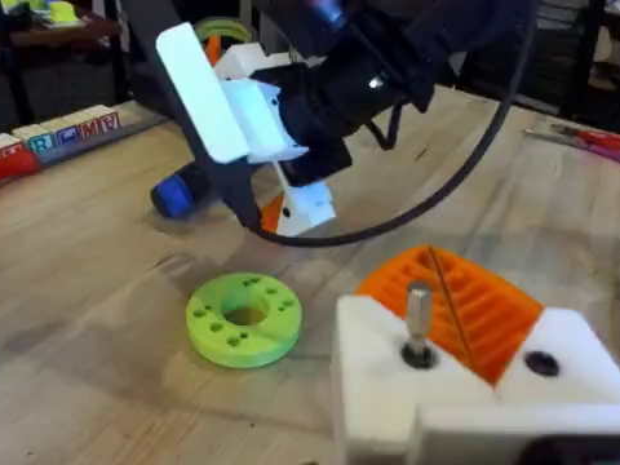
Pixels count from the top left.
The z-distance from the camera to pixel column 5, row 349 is 0.335 m.
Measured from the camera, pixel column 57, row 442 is 0.285 m away.
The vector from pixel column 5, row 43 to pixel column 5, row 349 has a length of 0.564 m.
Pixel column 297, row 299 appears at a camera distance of 0.407 m.
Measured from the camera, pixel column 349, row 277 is 0.438 m away.
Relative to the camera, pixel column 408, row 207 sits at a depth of 0.553 m.
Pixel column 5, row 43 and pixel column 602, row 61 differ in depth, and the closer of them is pixel column 5, row 43.
